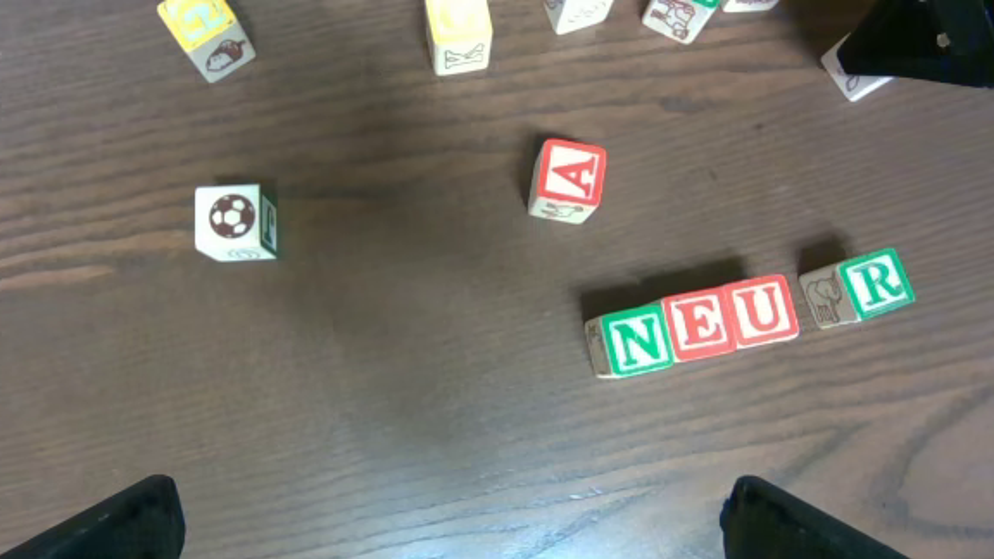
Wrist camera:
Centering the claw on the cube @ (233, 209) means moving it 9.8cm left and 0.1cm up.
